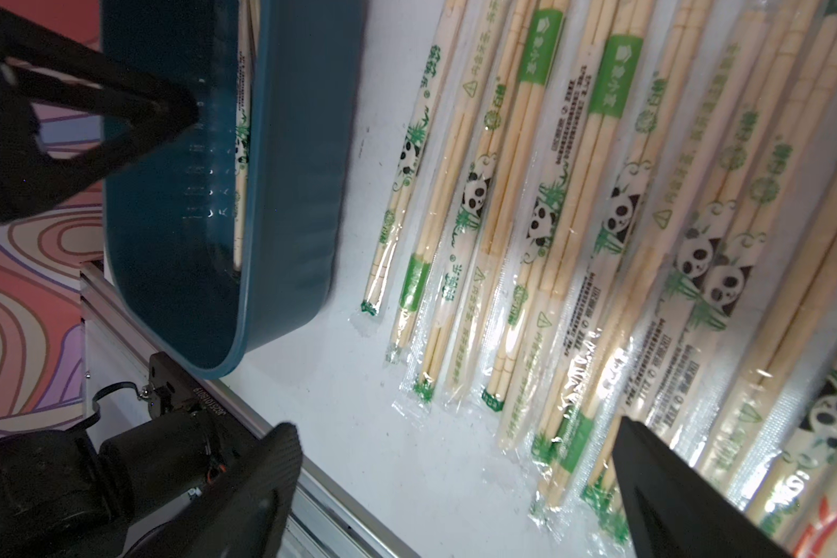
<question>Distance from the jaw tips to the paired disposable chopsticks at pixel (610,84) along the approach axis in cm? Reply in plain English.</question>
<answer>Roughly 8.9 cm ahead of the tips.</answer>
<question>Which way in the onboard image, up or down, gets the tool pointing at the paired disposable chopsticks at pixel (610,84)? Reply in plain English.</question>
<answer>The gripper should go up.</answer>
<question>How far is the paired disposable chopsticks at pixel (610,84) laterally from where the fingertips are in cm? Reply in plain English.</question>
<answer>Best guess: 5.6 cm to the right.</answer>
